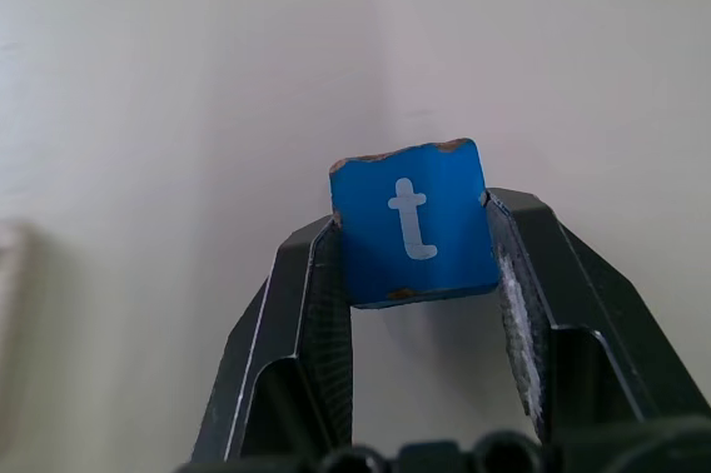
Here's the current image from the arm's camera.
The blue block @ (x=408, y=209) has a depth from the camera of 10 cm.
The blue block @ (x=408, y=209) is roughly 3 cm across.
